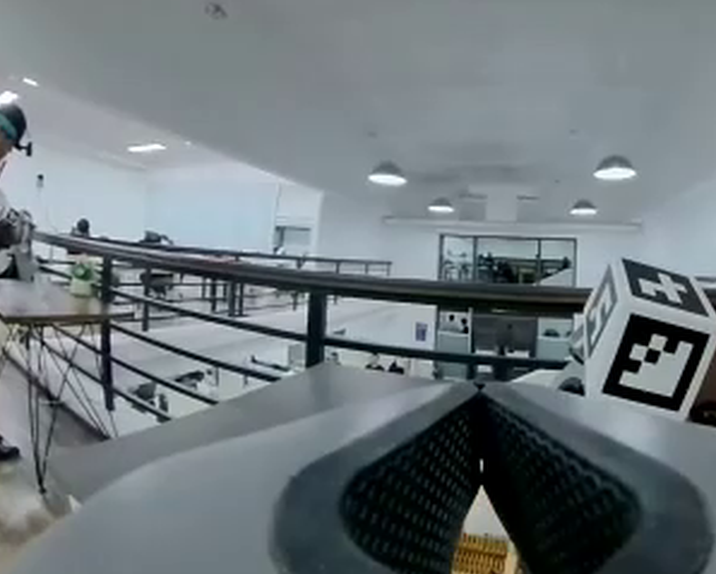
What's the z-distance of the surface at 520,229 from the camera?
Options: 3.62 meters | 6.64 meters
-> 6.64 meters
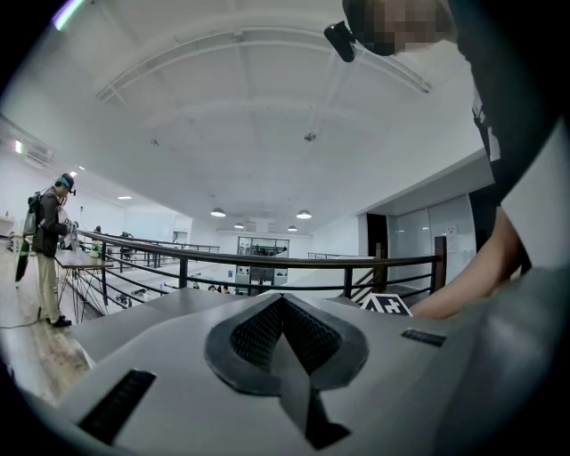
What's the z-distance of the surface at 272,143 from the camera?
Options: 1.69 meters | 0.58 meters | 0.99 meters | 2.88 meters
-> 2.88 meters
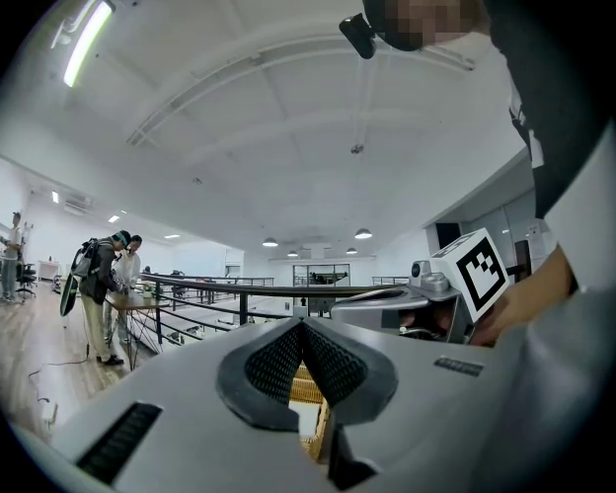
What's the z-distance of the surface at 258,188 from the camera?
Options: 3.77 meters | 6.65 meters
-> 3.77 meters
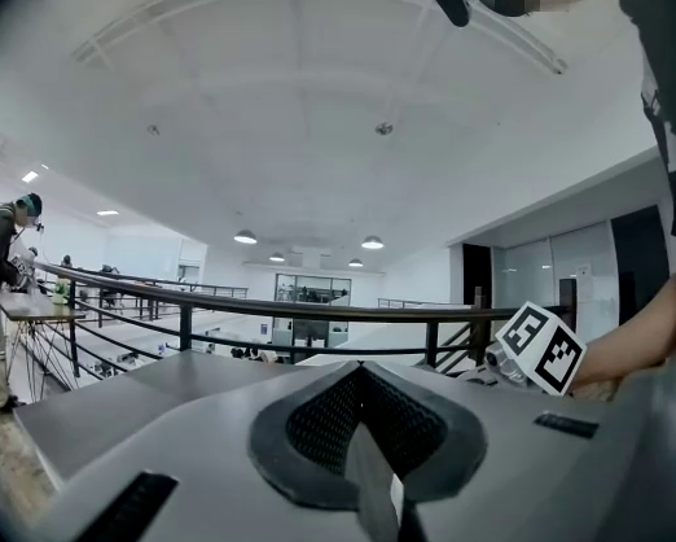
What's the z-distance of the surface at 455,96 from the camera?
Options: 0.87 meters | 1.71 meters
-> 1.71 meters
